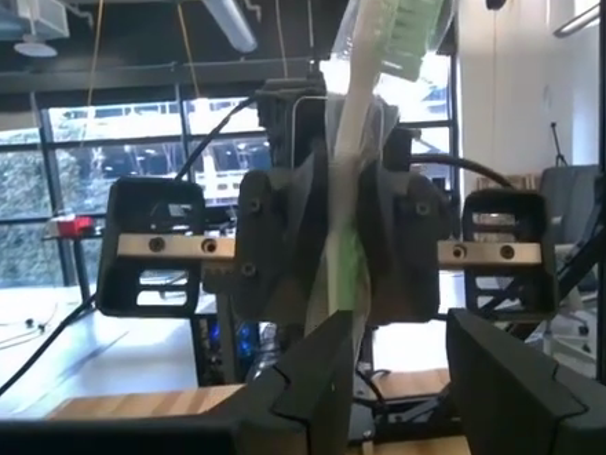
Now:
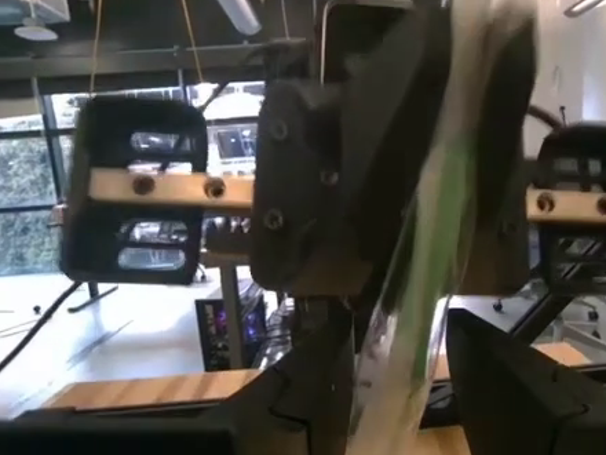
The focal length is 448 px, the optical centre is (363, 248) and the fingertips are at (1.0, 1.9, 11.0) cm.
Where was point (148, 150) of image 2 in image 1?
[158, 216]
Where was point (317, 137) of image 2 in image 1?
[279, 208]
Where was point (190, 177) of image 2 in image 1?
[191, 237]
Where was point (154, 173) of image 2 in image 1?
[165, 234]
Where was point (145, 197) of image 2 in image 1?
[158, 253]
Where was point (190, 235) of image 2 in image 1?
[192, 279]
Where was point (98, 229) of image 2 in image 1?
[123, 277]
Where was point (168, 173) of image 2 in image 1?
[175, 234]
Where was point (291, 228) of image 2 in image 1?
[260, 275]
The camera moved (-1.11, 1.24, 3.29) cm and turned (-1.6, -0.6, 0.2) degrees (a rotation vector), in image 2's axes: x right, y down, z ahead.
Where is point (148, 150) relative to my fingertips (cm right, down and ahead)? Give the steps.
Same point in image 1: (158, 216)
Lens distortion: small
With the camera's turn undone = (158, 216) rotated by (1.6, 0.6, -0.2) degrees = (163, 204)
Shift in y = 204 - 150 = 54 px
Pixels from centre = 204 - 248 = -44 px
Depth = (focal length * move down - pixels from centre * move ahead) / shift = (448 * 1.24 - (-44) * 3.29) / 54 = (555.52 - (-144.76)) / 54 = 700.28 / 54 = 13.0 cm
Right of the camera = (x - centre x) * depth / focal length = (148 - 363) * 13.0 / 448 = -6.2 cm
Down from the camera = (y - centre y) * depth / focal length = (150 - 248) * 13.0 / 448 = -2.8 cm
Offset = (right, down, depth) - fingertips = (-6.2, -2.8, 13.0) - (1.0, 1.9, 11.0) = (-7.2, -4.7, 2.0) cm
Between the fingers? no
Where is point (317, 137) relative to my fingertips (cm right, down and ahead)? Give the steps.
Same point in image 1: (279, 208)
Lens distortion: small
With the camera's turn undone = (279, 208) rotated by (1.6, 0.6, -0.2) degrees = (283, 196)
Shift in y = 196 - 137 = 59 px
Pixels from centre = 196 - 248 = -52 px
Depth = (focal length * move down - pixels from centre * move ahead) / shift = (448 * 1.24 - (-52) * 3.29) / 59 = (555.52 - (-171.08)) / 59 = 726.6 / 59 = 12.3 cm
Right of the camera = (x - centre x) * depth / focal length = (317 - 363) * 12.3 / 448 = -1.3 cm
Down from the camera = (y - centre y) * depth / focal length = (137 - 248) * 12.3 / 448 = -3.0 cm
Offset = (right, down, depth) - fingertips = (-1.3, -3.0, 12.3) - (1.0, 1.9, 11.0) = (-2.3, -4.9, 1.3) cm
Between the fingers? no
